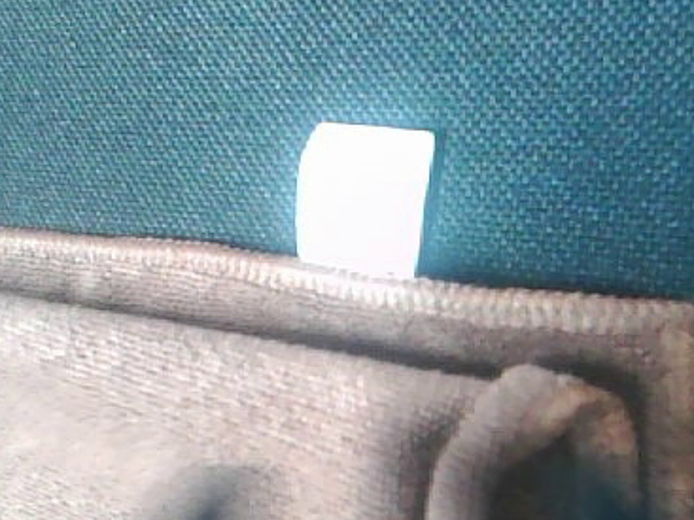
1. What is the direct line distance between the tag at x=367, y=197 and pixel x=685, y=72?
2.2 inches
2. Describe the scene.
A soft, light greyish-beige cloth with a stitched edge lies across a teal woven surface. A bright white tag sticks up from the cloth's edge, and a fold or loop of the cloth is raised at the lower right.
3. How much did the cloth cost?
I can't tell the cloth's price from this photo.
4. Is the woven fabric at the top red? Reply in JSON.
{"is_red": false, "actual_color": "teal blue"}
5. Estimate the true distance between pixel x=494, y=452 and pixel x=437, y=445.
0.5 inches
